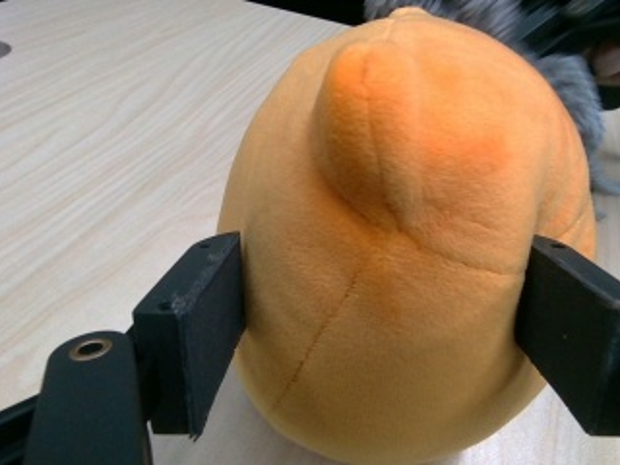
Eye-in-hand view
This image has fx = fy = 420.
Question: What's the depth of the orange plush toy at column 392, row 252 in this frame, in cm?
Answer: 7.4 cm

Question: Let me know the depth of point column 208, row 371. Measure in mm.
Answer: 76 mm

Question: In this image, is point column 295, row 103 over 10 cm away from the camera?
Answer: no

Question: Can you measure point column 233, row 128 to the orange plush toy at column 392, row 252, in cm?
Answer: 24.4 cm

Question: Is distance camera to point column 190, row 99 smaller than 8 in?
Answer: no

